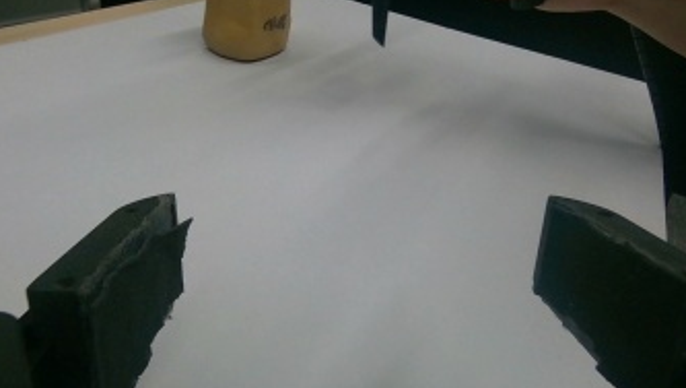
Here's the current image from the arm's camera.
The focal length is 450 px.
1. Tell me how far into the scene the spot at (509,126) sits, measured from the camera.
38.1 centimetres
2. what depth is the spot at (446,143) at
34.1 centimetres
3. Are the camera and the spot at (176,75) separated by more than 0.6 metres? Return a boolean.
False
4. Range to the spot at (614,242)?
8.0 centimetres
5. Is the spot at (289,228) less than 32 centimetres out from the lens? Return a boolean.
True
